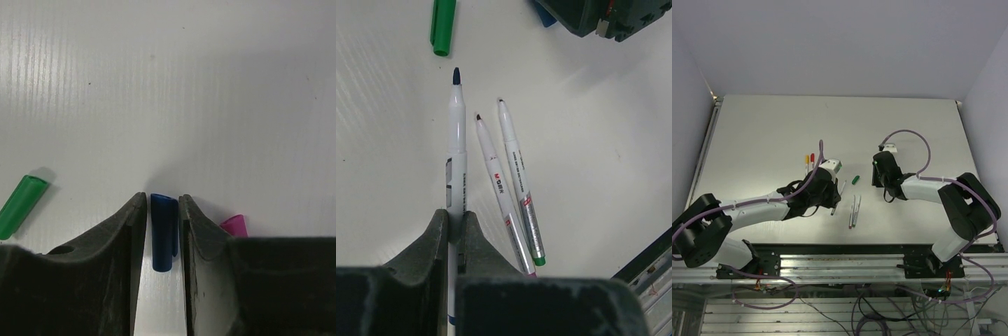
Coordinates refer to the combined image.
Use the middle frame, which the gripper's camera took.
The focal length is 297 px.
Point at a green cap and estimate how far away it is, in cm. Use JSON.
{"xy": [443, 26], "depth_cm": 19.5}
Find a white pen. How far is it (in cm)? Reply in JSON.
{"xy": [456, 128], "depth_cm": 12.9}
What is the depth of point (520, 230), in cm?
22.4
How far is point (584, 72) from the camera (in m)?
0.25
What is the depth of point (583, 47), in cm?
24.5
